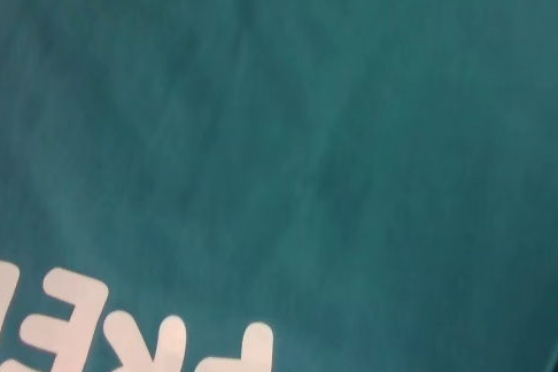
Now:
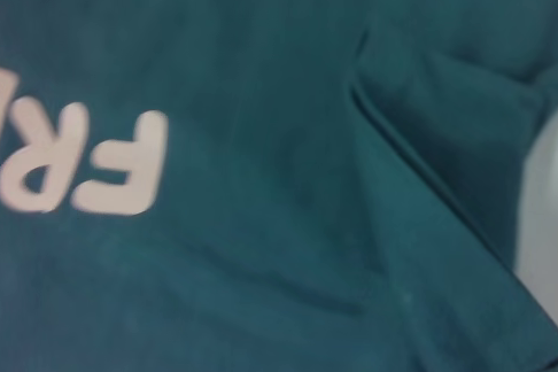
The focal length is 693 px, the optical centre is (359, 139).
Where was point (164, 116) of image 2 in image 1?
[271, 328]
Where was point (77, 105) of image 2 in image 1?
[175, 318]
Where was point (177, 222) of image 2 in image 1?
out of view
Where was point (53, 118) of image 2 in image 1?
[148, 335]
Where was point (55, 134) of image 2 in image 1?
[151, 354]
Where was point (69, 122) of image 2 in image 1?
[166, 339]
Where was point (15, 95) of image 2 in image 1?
[104, 310]
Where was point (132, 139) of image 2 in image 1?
[238, 356]
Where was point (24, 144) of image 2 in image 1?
[117, 365]
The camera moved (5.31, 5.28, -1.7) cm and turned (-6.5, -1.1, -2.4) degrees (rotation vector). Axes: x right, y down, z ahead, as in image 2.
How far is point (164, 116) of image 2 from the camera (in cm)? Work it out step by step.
Same point in image 1: (271, 328)
Lens distortion: small
Corrected for the turn = (271, 328) rotated by (6.5, 1.1, 2.4) degrees = (280, 242)
Disparity in y = 242 - 116 = 126 px
Pixels from centre = 242 - 139 = 103 px
Depth = (focal length * move down - pixels from centre * move ahead) / disparity = (693 * 5.28 - 103 * (-1.7)) / 126 = (3659.04 - (-175.1)) / 126 = 3834.14 / 126 = 30.4 cm
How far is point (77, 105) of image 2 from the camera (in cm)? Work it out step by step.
Same point in image 1: (175, 318)
Lens distortion: small
Corrected for the turn = (175, 318) rotated by (6.5, 1.1, 2.4) degrees = (187, 228)
Disparity in y = 228 - 105 = 123 px
Pixels from centre = 228 - 139 = 89 px
Depth = (focal length * move down - pixels from centre * move ahead) / disparity = (693 * 5.28 - 89 * (-1.7)) / 123 = (3659.04 - (-151.3)) / 123 = 3810.34 / 123 = 31.0 cm
